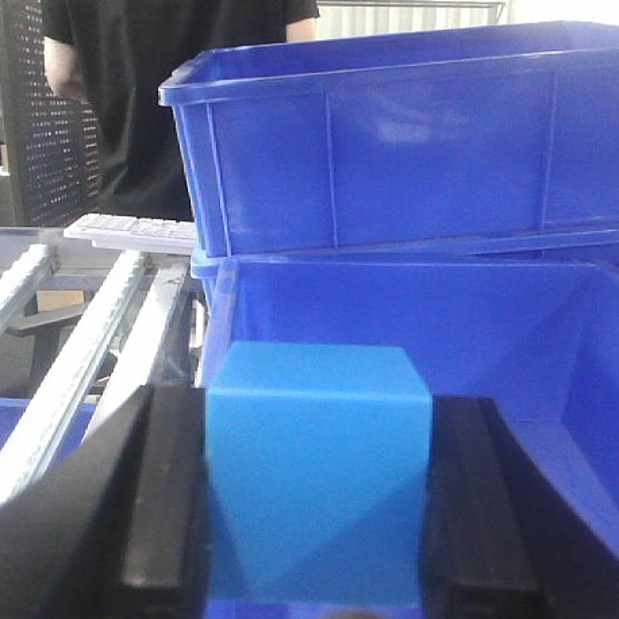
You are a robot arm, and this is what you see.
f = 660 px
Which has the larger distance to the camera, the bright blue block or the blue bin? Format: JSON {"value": "blue bin"}
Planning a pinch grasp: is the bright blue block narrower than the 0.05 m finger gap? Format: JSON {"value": true}
